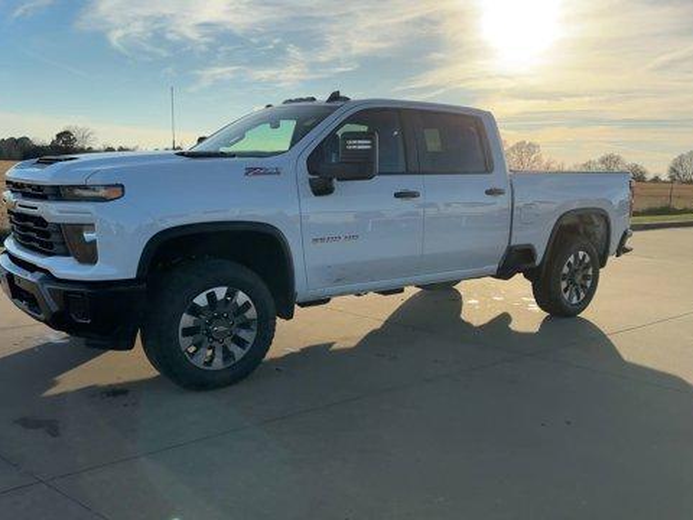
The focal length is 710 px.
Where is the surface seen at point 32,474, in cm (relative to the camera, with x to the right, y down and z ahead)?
(-158, 108, 359)

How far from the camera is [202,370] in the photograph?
487 centimetres

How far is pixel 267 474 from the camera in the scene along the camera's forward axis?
3.66 metres

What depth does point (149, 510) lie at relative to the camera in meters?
3.26

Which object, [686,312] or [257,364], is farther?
[686,312]

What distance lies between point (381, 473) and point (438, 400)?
48.8 inches

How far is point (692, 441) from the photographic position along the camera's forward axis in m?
4.26

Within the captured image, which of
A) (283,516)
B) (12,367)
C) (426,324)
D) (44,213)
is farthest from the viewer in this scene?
(426,324)

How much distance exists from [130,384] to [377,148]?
251cm

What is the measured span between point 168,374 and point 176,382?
0.08m

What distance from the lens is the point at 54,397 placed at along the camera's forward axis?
15.5ft

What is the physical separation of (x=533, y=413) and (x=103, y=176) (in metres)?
3.11

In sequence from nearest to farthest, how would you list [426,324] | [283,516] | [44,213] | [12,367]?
[283,516] < [44,213] < [12,367] < [426,324]

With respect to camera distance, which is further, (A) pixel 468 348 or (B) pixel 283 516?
(A) pixel 468 348

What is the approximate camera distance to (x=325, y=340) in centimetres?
646

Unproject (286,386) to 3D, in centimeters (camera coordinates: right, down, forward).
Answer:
(-43, 91, 511)

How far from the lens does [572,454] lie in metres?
4.02

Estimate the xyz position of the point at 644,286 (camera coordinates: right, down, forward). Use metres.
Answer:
(4.04, 0.36, 9.67)

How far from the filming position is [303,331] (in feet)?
22.1

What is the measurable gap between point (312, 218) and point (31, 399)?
2.26 meters

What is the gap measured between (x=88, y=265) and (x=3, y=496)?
1512 mm

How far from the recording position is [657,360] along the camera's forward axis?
19.7 ft

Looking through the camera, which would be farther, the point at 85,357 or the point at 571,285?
the point at 571,285
